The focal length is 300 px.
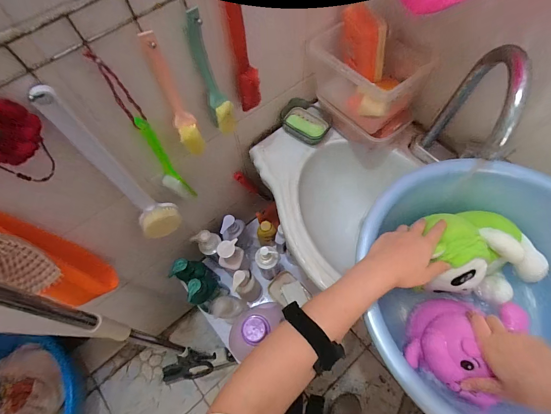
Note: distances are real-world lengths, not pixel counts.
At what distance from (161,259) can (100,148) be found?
40.2 cm

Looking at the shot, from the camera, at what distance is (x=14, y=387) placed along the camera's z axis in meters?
1.031

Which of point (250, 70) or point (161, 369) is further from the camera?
point (161, 369)

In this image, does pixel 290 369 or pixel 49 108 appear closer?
pixel 290 369

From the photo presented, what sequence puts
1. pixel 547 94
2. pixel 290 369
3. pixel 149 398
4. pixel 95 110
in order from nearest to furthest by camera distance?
1. pixel 290 369
2. pixel 95 110
3. pixel 547 94
4. pixel 149 398

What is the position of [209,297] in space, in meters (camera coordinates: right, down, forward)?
(-0.167, 0.231, 0.762)

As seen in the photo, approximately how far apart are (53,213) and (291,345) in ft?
1.425

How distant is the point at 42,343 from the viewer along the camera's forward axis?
42.51 inches

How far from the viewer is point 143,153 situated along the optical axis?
1.741 feet

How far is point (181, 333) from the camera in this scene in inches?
47.78

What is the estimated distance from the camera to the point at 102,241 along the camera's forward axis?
23.99 inches

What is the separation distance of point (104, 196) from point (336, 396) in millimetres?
1111

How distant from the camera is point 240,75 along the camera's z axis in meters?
0.489

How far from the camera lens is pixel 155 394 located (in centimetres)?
114.4

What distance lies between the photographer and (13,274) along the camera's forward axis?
16.32 inches

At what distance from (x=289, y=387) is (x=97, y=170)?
399mm

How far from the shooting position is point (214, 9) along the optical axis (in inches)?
16.06

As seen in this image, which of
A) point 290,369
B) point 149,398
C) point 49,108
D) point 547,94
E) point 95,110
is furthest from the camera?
point 149,398

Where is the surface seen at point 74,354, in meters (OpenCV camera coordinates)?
(-0.744, 0.544, 1.126)

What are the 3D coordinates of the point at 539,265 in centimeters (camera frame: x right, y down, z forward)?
(43.1, 9.5, 47.4)

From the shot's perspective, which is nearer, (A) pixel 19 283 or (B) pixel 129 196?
(A) pixel 19 283

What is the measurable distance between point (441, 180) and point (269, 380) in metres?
0.404

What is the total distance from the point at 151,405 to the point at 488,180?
4.317ft
